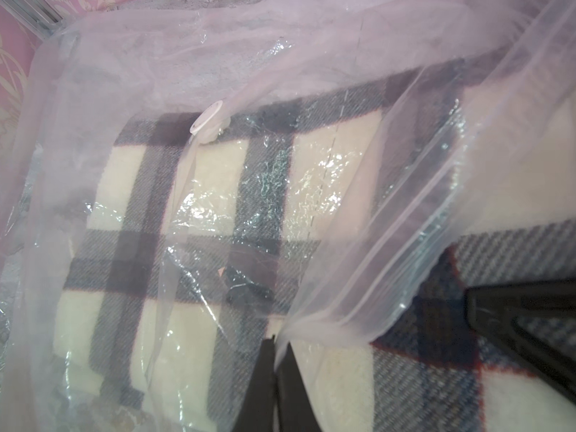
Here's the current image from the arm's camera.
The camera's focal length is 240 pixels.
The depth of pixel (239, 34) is 293 millimeters.
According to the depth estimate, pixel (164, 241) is 226 millimeters from the camera.
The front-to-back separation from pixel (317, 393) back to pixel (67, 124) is 146 millimeters.
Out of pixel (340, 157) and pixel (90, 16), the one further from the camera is pixel (90, 16).
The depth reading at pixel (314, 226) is 172 millimeters.
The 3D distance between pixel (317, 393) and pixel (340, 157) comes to 154 millimeters.
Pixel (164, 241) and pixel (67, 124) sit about 247 millimeters from each other.
